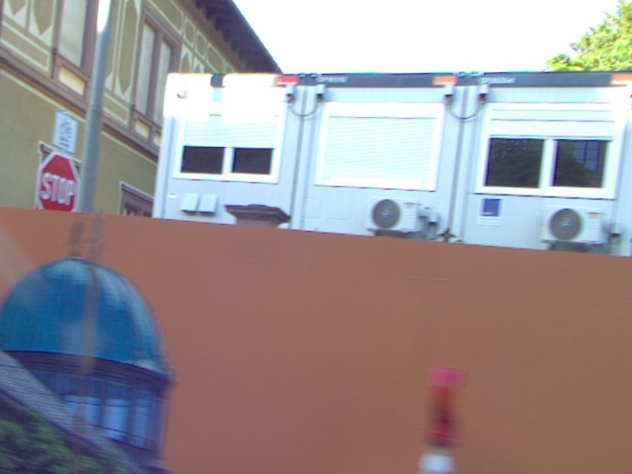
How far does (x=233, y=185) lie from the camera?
1318 cm

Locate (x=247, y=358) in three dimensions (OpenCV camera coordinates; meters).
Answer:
(-0.30, 0.51, 3.35)

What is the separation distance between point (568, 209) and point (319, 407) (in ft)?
30.2

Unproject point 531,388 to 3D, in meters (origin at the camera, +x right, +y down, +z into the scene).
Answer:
(0.83, 0.58, 3.20)

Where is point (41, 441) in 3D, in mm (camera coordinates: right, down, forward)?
(-1277, 913, 3410)

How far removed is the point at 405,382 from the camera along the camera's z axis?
129 inches

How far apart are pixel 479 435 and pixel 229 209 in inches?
334

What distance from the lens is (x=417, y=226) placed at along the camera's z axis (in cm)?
1218

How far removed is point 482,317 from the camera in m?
3.27

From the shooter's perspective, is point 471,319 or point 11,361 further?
point 11,361

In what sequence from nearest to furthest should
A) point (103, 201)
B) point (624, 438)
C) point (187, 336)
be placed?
1. point (624, 438)
2. point (187, 336)
3. point (103, 201)

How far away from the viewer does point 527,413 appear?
3182mm

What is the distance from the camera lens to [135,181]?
63.3 ft

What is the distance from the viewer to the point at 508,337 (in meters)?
3.24

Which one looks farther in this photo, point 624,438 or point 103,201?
point 103,201

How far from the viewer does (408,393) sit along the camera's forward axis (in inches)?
128

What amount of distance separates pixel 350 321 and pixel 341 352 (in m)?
0.13

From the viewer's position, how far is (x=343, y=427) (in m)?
3.28

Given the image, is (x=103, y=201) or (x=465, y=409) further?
(x=103, y=201)

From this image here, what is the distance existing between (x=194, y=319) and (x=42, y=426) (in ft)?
2.93

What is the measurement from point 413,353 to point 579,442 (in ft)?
2.28

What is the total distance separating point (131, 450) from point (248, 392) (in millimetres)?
590

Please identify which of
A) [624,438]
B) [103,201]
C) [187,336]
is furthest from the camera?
[103,201]
